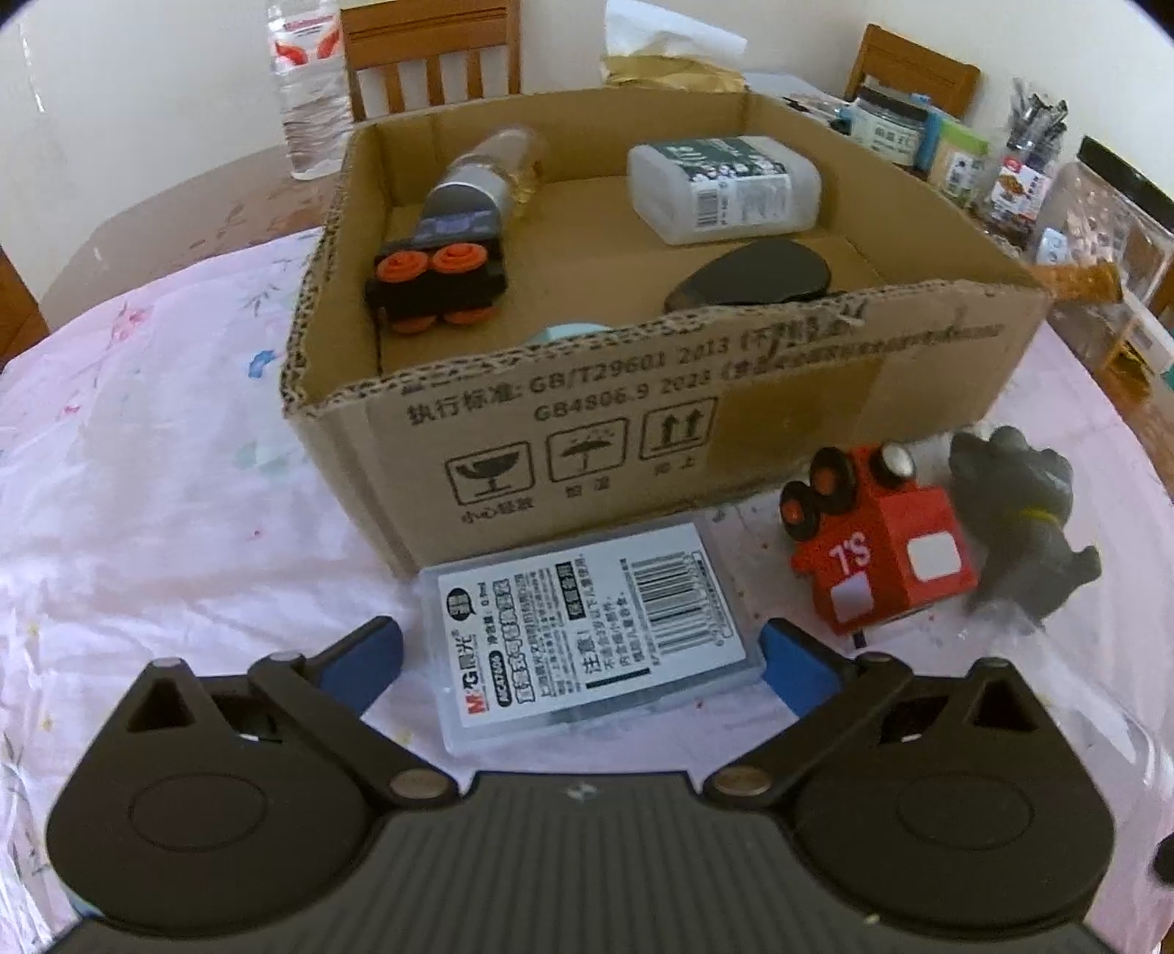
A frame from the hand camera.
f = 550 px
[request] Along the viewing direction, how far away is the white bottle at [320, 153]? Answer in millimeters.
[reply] 344 millimeters
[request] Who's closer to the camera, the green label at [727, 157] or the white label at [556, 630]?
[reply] The white label
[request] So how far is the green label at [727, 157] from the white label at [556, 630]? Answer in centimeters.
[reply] 22.8 centimeters
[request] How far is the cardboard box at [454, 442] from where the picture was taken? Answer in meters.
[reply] 0.115 meters
